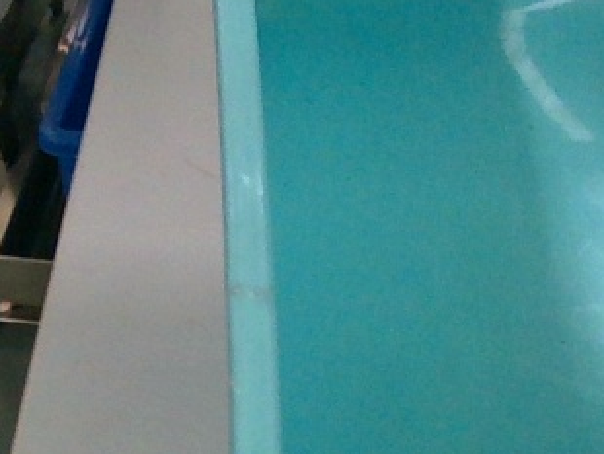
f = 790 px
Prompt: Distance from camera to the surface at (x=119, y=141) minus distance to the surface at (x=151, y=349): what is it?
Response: ~104 mm.

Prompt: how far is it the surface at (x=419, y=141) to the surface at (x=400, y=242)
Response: ~26 mm.

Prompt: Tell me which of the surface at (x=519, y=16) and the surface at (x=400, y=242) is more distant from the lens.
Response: The surface at (x=519, y=16).

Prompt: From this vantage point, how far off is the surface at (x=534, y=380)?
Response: ~165 mm.

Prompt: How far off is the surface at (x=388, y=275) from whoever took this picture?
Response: ~171 mm.

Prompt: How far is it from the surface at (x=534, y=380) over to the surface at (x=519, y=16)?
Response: ~90 mm.

